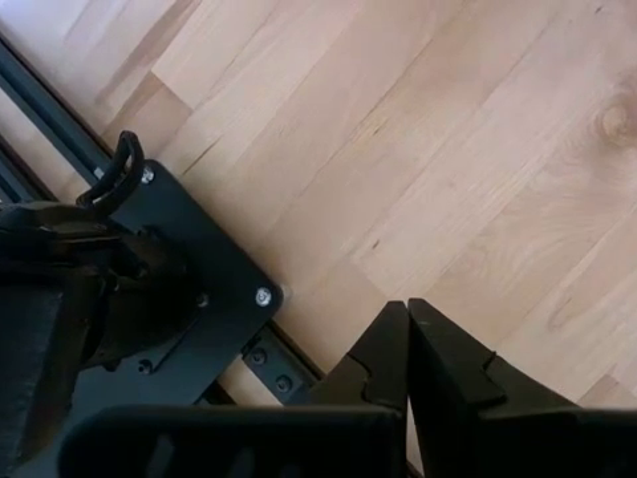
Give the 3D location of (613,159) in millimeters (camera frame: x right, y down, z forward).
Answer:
(152, -41, 208)

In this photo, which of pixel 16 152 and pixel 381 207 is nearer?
pixel 381 207

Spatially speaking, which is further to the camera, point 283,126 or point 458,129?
point 283,126

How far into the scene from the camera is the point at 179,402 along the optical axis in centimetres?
25.1

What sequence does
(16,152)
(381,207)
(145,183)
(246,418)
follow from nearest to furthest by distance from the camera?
(246,418)
(381,207)
(145,183)
(16,152)

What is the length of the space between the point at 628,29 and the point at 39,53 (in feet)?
1.269

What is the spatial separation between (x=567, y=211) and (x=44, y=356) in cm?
23.2

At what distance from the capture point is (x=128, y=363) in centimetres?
26.3

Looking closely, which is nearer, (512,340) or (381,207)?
(512,340)

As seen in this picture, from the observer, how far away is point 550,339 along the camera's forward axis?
214 mm

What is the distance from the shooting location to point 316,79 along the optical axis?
0.862ft

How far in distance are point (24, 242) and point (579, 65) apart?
10.19 inches

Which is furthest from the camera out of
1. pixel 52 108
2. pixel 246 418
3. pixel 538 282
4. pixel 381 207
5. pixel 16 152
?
pixel 16 152

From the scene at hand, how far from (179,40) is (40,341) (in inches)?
9.05

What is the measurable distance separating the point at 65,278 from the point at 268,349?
0.390ft

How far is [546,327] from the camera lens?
0.215m

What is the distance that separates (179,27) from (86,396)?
0.799 ft

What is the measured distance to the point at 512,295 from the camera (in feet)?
0.724

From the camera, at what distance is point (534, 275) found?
21.8 cm

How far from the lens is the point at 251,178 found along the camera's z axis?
0.273 meters

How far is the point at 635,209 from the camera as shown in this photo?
20.4 centimetres

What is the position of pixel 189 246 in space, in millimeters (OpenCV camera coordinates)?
(-74, 4, 257)

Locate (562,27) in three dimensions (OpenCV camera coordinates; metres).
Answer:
(0.130, -0.114, 0.219)
